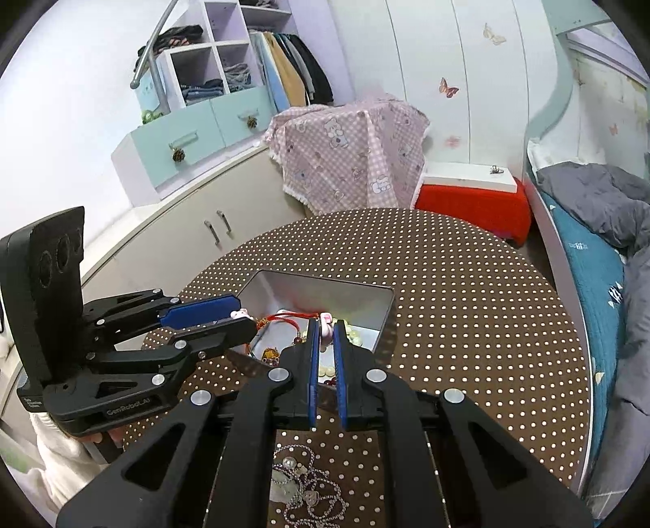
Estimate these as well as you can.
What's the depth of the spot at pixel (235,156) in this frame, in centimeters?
I'd estimate 94.7 centimeters.
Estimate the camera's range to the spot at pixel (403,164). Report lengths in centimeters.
Estimated at 109.7 centimeters.
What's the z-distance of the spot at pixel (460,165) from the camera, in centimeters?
Looks like 128.2 centimeters.
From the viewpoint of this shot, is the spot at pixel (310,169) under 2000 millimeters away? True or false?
true
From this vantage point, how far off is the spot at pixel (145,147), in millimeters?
It's about 620 millimeters away.
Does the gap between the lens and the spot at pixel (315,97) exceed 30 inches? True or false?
true
